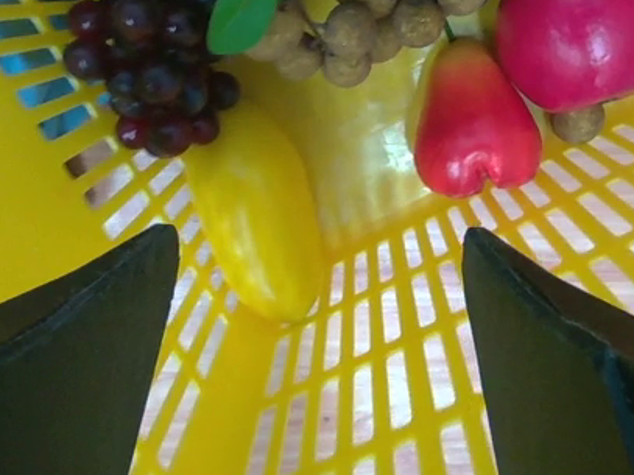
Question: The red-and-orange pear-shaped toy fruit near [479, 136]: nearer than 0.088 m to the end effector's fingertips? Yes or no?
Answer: No

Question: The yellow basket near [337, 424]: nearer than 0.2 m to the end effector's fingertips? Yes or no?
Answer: Yes

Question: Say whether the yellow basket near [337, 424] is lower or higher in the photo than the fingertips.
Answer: Lower

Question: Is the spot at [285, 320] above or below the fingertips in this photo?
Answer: Below

